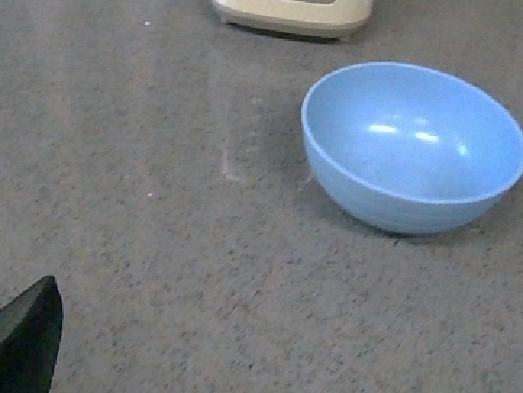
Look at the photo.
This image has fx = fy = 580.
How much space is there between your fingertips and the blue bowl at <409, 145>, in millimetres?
323 mm
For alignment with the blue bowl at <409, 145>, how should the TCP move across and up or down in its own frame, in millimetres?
right 108 mm / down 113 mm
